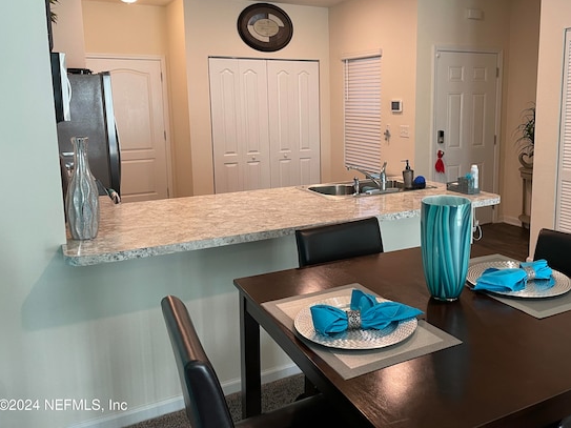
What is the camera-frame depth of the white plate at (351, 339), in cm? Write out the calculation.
Edges: (294, 318), (416, 329)
True size across the view ≈ 32.3 cm
Size in pixels = √((416 − 294)² + (329 − 318)²) = 122 px
Focal length ≈ 490 px
Depth = focal length × true size / size in pixels = 490 × 32.3 / 122 = 129.7 cm
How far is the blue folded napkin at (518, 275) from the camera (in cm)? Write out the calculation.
Edges: (474, 285), (552, 272)
True size across the view ≈ 26.0 cm
Size in pixels = √((552 − 474)² + (285 − 272)²) = 79 px
Depth = focal length × true size / size in pixels = 490 × 26.0 / 79 = 161.3 cm
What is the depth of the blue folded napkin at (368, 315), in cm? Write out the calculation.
Edges: (312, 324), (421, 310)
True size across the view ≈ 29.6 cm
Size in pixels = √((421 − 312)² + (324 − 310)²) = 110 px
Depth = focal length × true size / size in pixels = 490 × 29.6 / 110 = 131.9 cm
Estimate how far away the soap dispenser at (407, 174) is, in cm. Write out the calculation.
Edges: (408, 159), (408, 189)
True size across the view ≈ 19.9 cm
Size in pixels = 189 − 159 = 30 px
Depth = focal length × true size / size in pixels = 490 × 19.9 / 30 = 325.0 cm
